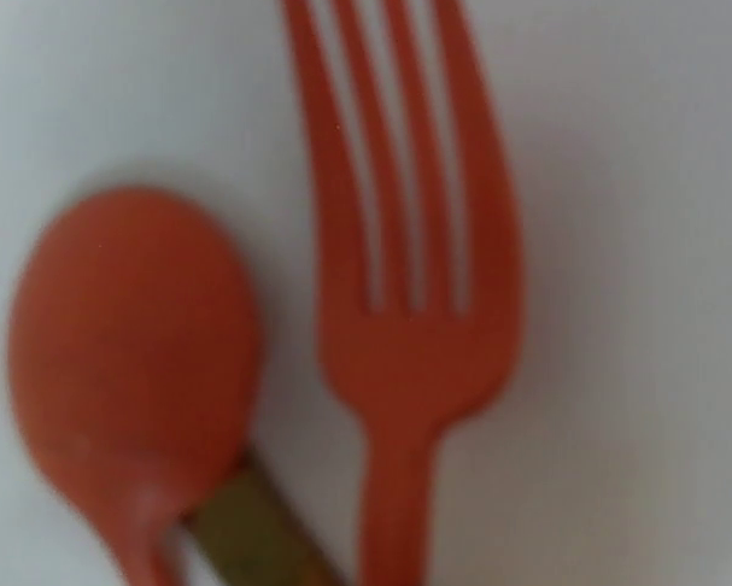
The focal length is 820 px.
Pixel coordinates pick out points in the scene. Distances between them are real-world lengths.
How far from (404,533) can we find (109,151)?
0.201 feet

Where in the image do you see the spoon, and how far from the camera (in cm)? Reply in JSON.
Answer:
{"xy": [138, 338], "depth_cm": 9.9}

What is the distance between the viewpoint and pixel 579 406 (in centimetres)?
8.9

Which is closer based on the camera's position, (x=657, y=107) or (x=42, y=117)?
(x=657, y=107)

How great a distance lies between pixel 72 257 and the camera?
10.2 centimetres

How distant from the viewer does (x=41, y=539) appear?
0.118m

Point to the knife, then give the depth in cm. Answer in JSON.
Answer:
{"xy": [265, 551], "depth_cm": 10.3}

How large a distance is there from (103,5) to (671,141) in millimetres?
73

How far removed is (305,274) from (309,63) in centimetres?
2.6

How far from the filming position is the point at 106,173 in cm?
10.2

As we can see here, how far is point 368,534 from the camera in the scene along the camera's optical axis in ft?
0.266

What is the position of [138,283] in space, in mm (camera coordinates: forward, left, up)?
(99, 29, 1)

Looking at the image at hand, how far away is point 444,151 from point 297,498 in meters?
0.049

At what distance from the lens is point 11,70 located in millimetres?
104

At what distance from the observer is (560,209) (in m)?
0.086

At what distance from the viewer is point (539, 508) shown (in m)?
0.093

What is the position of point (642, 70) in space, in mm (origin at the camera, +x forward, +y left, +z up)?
(81, -30, 24)
